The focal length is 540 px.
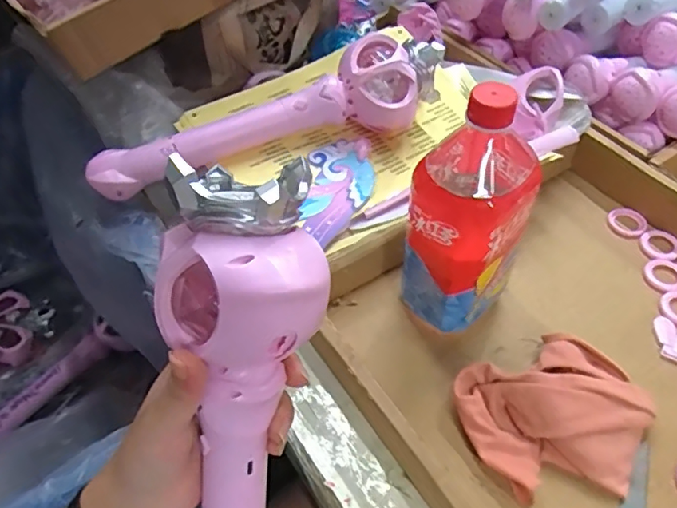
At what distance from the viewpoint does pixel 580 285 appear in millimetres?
512

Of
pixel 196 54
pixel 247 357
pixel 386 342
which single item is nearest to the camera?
pixel 247 357

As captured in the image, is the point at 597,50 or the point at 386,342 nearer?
the point at 386,342

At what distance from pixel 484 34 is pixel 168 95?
16.52 inches

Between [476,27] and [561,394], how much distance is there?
20.33 inches

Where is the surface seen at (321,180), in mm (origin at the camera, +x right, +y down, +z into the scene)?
(-18, -75, 558)

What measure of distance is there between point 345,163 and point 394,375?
0.231 m

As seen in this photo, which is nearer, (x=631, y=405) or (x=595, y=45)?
(x=631, y=405)

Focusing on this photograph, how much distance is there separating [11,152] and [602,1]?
0.800 meters

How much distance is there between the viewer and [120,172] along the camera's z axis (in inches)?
20.74

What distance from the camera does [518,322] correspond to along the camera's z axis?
1.607ft

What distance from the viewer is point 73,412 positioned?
79.2 centimetres

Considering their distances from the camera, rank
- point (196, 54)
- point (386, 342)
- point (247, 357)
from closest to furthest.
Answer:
point (247, 357)
point (386, 342)
point (196, 54)

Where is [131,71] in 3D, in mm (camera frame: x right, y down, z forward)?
(-221, -195, 581)

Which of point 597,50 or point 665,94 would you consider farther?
point 597,50

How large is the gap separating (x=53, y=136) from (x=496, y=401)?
0.552 meters

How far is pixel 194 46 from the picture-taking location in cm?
61.2

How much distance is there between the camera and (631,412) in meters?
0.402

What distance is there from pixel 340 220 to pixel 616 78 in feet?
1.134

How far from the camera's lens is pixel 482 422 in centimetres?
41.0

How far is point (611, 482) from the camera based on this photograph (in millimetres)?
388

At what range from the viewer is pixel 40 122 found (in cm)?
63.2

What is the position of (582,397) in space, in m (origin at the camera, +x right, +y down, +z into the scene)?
(0.180, 0.106, 0.401)
